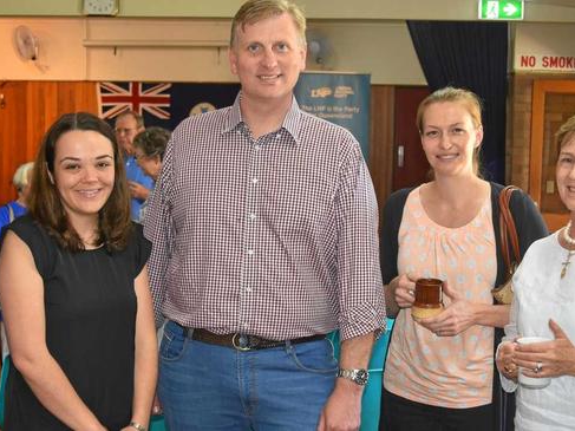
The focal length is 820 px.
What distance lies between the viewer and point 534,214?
246cm

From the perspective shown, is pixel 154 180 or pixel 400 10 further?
pixel 400 10

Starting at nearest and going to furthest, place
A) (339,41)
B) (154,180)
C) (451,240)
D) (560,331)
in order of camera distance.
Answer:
(560,331) < (451,240) < (154,180) < (339,41)

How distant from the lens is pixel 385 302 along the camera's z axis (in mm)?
2533

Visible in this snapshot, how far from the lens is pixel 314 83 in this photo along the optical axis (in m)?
8.80

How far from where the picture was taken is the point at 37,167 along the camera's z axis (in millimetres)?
2125

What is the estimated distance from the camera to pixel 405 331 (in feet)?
8.43

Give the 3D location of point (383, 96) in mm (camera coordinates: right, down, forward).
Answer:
(1268, -1583, 10931)

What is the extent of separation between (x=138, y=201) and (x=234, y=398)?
3198 millimetres

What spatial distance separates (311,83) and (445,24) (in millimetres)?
1923

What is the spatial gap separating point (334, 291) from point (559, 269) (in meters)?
0.59

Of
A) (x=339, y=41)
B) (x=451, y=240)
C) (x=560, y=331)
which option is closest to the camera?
(x=560, y=331)

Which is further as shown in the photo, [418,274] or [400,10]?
[400,10]

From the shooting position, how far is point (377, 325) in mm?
2199

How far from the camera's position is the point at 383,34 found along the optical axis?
1080 centimetres

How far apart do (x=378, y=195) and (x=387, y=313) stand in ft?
28.2

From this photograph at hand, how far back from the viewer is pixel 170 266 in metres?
2.34

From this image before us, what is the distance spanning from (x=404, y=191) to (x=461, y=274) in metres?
0.37

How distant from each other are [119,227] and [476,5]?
737 cm

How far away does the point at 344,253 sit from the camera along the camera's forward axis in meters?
2.21

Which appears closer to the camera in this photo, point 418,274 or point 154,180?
point 418,274

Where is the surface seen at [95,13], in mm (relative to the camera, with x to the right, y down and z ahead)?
(-2061, -2162, 8735)

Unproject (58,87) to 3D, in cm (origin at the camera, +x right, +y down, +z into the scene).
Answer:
(-304, -169, 1080)
